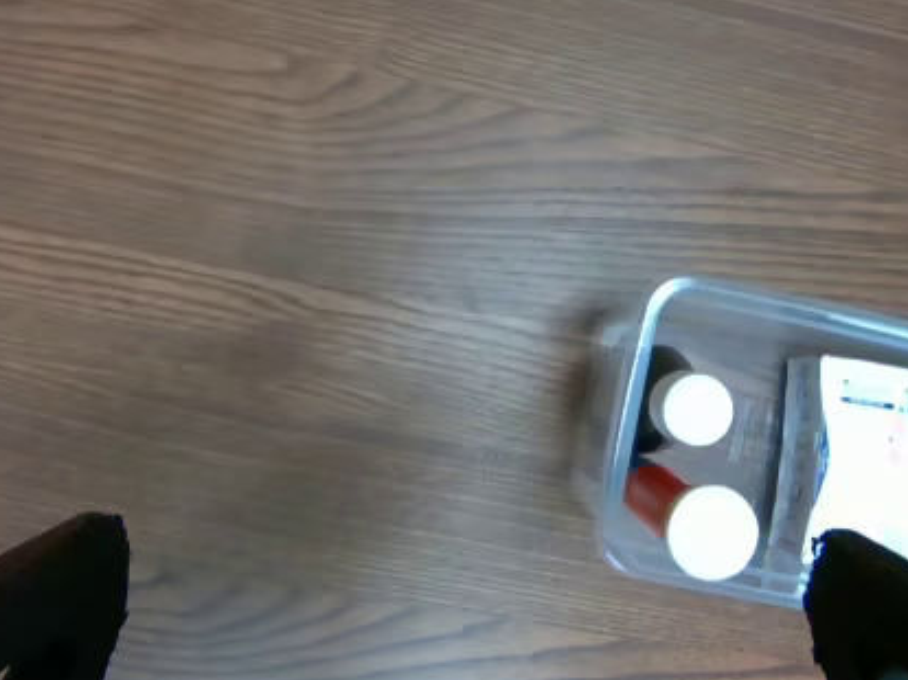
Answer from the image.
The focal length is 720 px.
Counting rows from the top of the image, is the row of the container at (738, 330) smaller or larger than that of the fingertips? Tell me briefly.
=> The row number is smaller for the container at (738, 330).
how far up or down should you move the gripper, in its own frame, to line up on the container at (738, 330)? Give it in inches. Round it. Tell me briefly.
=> Shift 5 in down.
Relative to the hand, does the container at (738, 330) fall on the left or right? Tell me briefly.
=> Right, that's it.
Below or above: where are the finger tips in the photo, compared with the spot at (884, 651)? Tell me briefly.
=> The finger tips appear above the spot at (884, 651) in the photo.
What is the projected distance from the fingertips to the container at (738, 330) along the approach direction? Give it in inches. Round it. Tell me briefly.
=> Close to 12 in.
